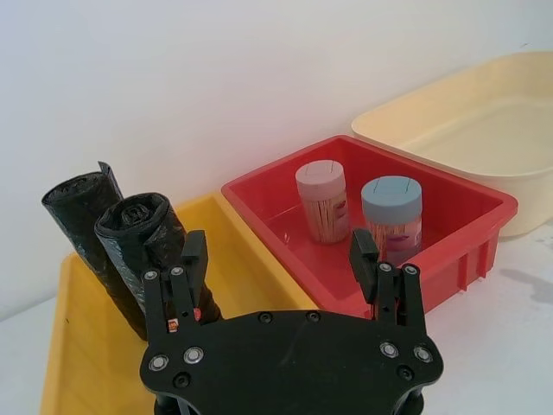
Query: Is the point at [420, 162] further back in the scene than the point at [347, 372]? True or false?
Result: true
Query: What is the depth value of the point at [458, 253] (centimetres)? A rough figure will do. Answer in a sentence.
Result: The depth is 26 centimeters.
Query: Find which of the point at [420, 157] and the point at [130, 397] lies farther from the camera. Answer in a sentence.
Result: The point at [420, 157] is further.
Query: Need to know the nearer one: the point at [277, 243] or the point at [344, 266]. Answer in a sentence.
Result: The point at [277, 243] is closest.
Query: From the point at [277, 243], how far is the point at [130, 397] (centimetres)? A rough figure will do. Tell me briefly.
Result: Best guess: 18 centimeters.
Query: Please give distance of the point at [420, 162] from the point at [458, 253]. Report lengths in centimetres. A rough figure will do. Answer in a sentence.
Result: I'd say 13 centimeters.
